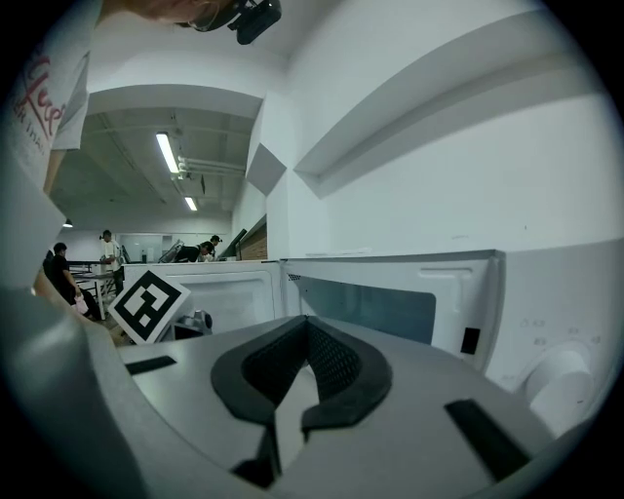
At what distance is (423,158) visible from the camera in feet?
1.136

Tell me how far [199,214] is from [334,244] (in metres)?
5.281

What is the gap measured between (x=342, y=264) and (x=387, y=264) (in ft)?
0.202

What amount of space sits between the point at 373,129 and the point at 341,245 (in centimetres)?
51.2

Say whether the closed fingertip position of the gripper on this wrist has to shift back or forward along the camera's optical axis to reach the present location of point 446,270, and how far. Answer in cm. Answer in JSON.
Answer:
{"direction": "back", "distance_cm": 1.8}

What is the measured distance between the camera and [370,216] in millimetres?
536

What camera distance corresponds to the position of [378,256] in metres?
0.141

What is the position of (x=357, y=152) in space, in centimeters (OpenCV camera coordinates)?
(21.0, -41.0, 56.9)

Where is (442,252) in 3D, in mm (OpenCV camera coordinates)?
(103, 6, 92)

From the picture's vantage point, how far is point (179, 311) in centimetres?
9.0

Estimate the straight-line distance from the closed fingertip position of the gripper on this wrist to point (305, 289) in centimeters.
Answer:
26.0

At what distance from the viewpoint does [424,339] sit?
0.259 metres

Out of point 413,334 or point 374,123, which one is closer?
point 413,334

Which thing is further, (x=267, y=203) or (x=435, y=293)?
(x=267, y=203)

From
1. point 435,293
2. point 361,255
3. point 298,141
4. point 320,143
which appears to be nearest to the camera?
point 435,293

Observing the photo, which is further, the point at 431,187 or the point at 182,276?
the point at 431,187

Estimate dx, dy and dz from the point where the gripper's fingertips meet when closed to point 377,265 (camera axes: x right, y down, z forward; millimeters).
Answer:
(77, -32, 36)

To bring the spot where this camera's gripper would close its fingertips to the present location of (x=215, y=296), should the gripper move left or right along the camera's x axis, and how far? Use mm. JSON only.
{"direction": "left", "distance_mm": 186}

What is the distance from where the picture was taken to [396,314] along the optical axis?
14.00 inches

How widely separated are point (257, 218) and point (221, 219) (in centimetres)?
378.7

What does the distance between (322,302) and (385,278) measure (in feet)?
0.972

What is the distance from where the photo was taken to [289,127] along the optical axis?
0.761 metres

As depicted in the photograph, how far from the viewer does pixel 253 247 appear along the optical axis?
2582mm

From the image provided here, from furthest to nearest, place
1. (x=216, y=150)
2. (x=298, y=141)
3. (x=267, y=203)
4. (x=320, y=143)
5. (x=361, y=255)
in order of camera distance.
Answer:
(x=216, y=150) > (x=267, y=203) > (x=298, y=141) > (x=320, y=143) > (x=361, y=255)

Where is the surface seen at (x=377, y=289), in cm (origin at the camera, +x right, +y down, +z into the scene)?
(21.0, 13.8, 41.8)

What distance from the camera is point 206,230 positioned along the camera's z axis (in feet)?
14.060

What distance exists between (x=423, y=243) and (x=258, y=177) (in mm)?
990
